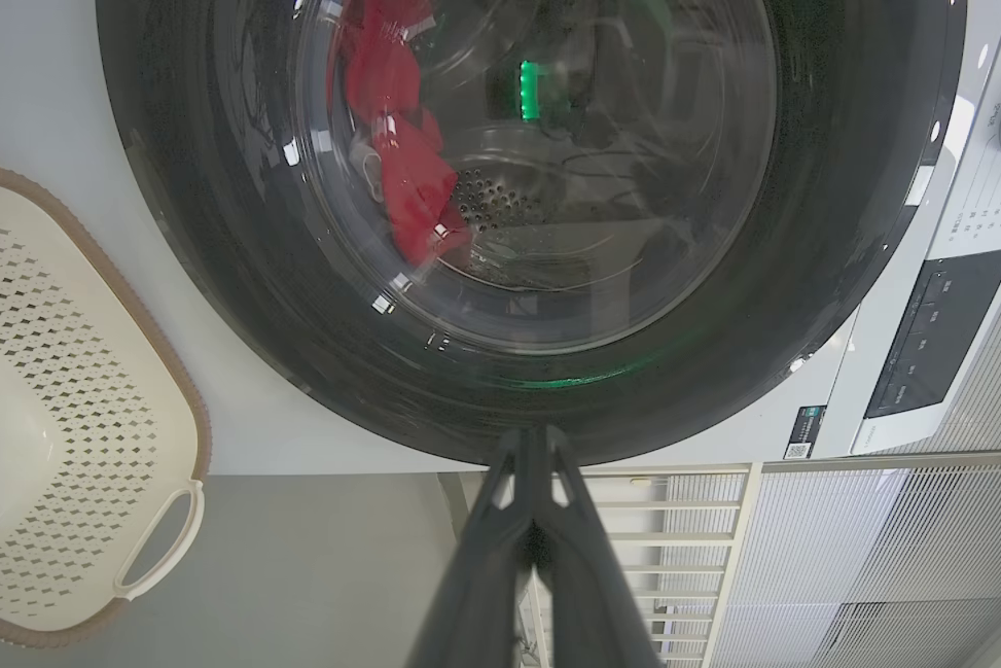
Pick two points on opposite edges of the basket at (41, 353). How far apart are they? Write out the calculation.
Real span ≈ 30.7 cm
Edge pixels: (41, 187), (41, 645)
Apparent span = 645 - 187 = 458 px
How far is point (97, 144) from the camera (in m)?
0.340
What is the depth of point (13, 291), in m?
0.376
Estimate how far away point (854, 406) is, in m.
0.444
